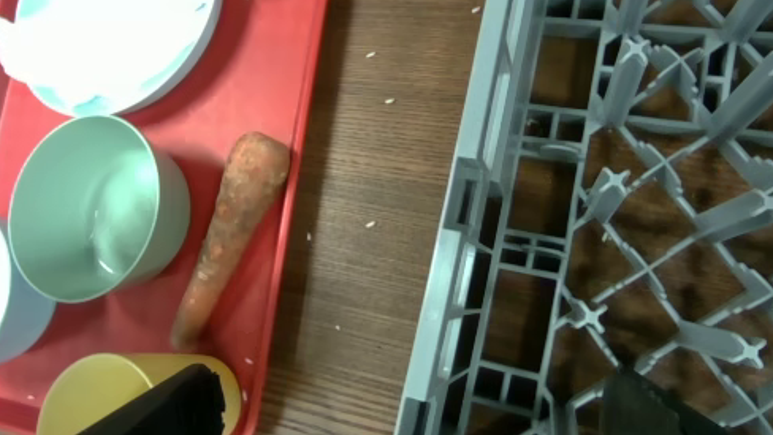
Give the straight-line distance between the rack at (699, 157) and the tool tip. Tell me briefly.
Around 24.0 centimeters to the rack at (699, 157).
